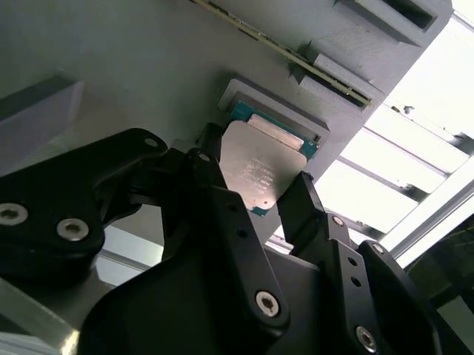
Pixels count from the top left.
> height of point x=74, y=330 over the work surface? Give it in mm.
Its height is 124 mm.
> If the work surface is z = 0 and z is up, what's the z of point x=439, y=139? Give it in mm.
It's 0 mm up.
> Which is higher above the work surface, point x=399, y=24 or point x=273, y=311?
Point x=273, y=311 is higher.
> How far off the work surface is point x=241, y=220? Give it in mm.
It's 91 mm up.
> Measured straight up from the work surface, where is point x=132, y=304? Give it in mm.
Its height is 119 mm.
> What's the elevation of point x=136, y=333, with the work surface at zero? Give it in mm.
Its height is 125 mm.
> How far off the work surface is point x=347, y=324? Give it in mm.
It's 116 mm up.
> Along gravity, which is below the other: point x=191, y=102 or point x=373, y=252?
It's point x=191, y=102.
